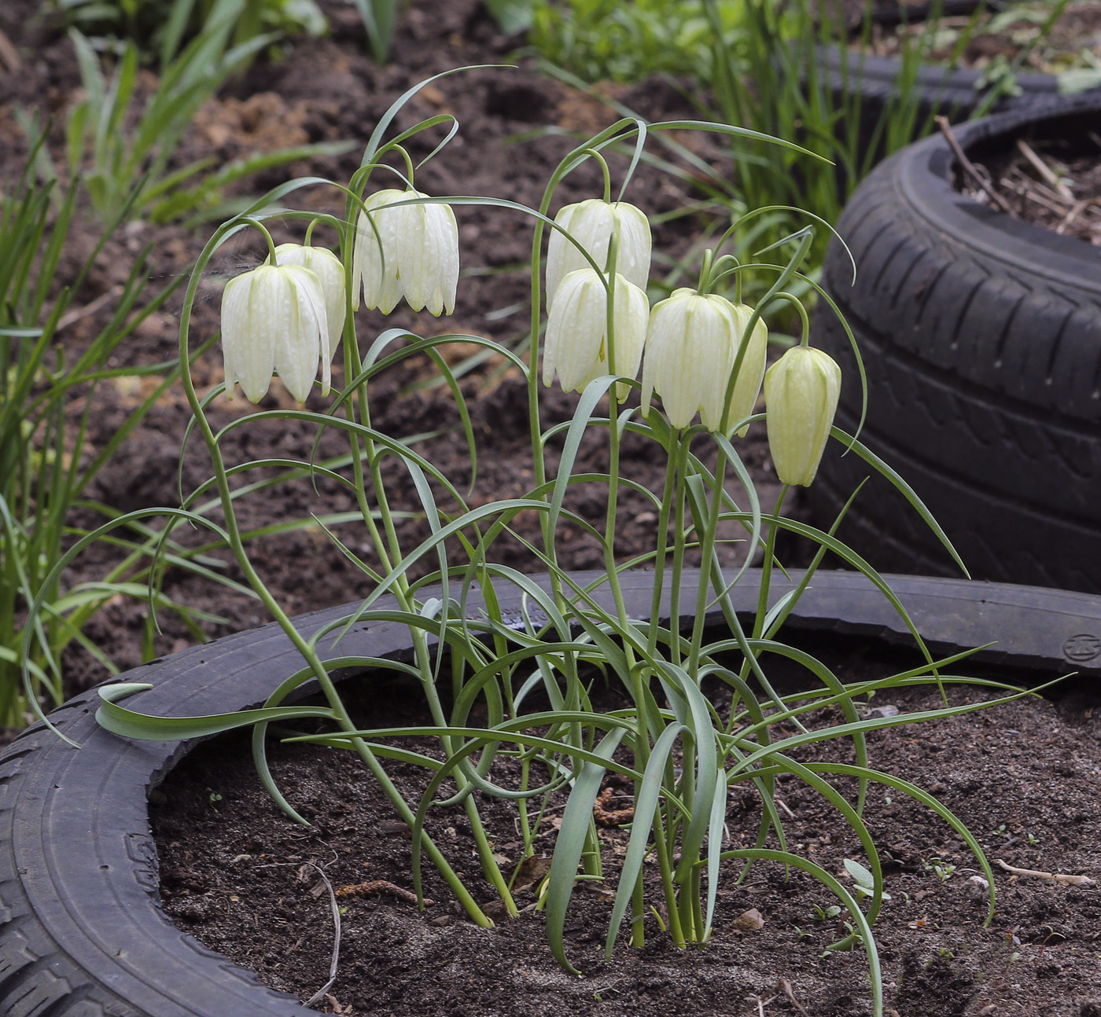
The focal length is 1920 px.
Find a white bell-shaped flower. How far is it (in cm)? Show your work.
Pixel: (328, 290)
Opposite edges: (310, 247), (327, 394)
Span in pixels = sqrt((327 - 310)**2 + (394 - 247)**2) = 148 px
Actual span ~ 3.8 cm
Depth = focal length * actual span / span in pixels = 1920 * 3.8 / 148 = 49.3 cm
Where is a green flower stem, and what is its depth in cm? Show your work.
Pixel: (402, 592)
Opposite edges: (341, 245), (512, 912)
Span in pixels = sqrt((512 - 341)**2 + (912 - 245)**2) = 689 px
Actual span ~ 18.8 cm
Depth = focal length * actual span / span in pixels = 1920 * 18.8 / 689 = 52.4 cm
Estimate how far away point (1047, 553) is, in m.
0.780
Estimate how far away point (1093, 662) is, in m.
0.608
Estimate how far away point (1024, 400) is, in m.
0.767
